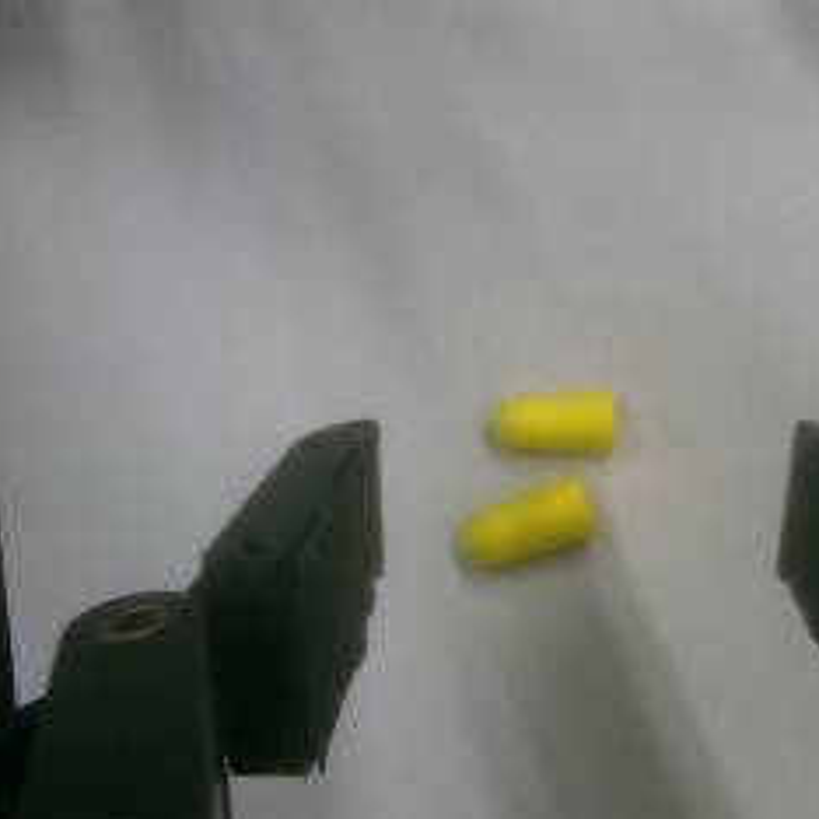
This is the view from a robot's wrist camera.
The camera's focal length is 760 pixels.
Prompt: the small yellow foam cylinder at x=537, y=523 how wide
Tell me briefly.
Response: It measures about 1.1 centimetres.

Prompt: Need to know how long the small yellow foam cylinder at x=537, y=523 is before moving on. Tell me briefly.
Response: 2.4 centimetres or so.

